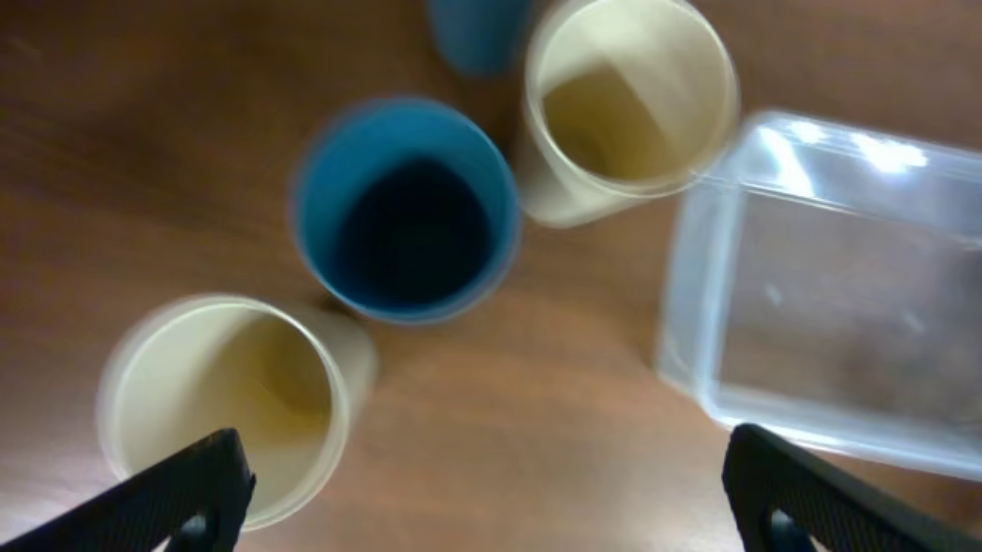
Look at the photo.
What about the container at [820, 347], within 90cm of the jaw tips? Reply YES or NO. YES.
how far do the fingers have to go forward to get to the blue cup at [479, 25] Approximately 35.4cm.
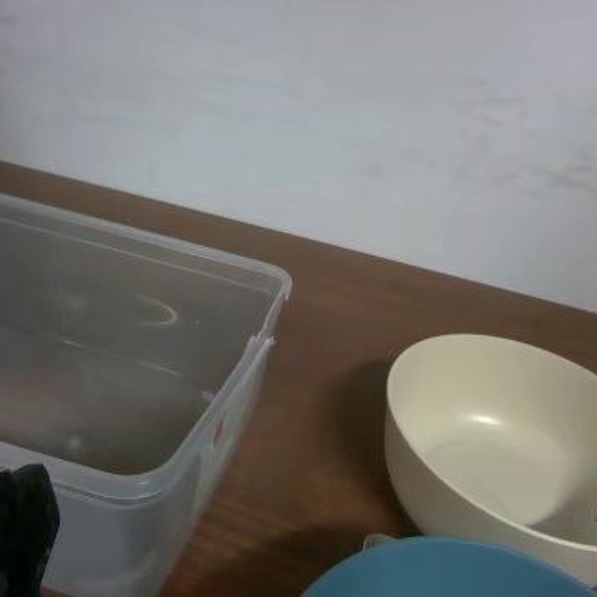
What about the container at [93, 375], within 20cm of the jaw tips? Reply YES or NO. NO.
